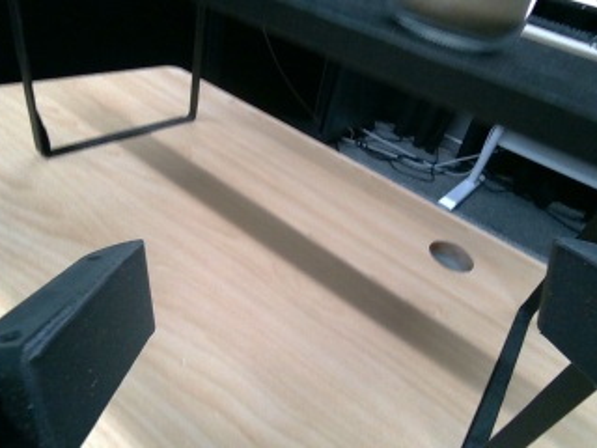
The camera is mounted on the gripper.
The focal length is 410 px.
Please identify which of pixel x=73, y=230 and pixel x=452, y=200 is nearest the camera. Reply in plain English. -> When pixel x=73, y=230 and pixel x=452, y=200 are compared by distance to the camera, the closer is pixel x=73, y=230.
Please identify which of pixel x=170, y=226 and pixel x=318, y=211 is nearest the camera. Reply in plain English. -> When pixel x=170, y=226 and pixel x=318, y=211 are compared by distance to the camera, the closer is pixel x=170, y=226.
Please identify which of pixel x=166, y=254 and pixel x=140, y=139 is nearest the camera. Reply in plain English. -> When pixel x=166, y=254 and pixel x=140, y=139 are compared by distance to the camera, the closer is pixel x=166, y=254.
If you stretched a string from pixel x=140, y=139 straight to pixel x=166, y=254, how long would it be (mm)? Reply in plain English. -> The estimated distance from pixel x=166, y=254 to pixel x=140, y=139 is 183 millimetres.
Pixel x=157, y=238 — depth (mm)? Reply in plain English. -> Pixel x=157, y=238 is at a depth of 330 millimetres.
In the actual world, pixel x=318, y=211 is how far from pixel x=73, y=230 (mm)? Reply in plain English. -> The estimated distance from pixel x=73, y=230 to pixel x=318, y=211 is 219 millimetres.
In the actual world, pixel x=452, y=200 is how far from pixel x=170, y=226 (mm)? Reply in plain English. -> The estimated distance from pixel x=170, y=226 to pixel x=452, y=200 is 1559 millimetres.
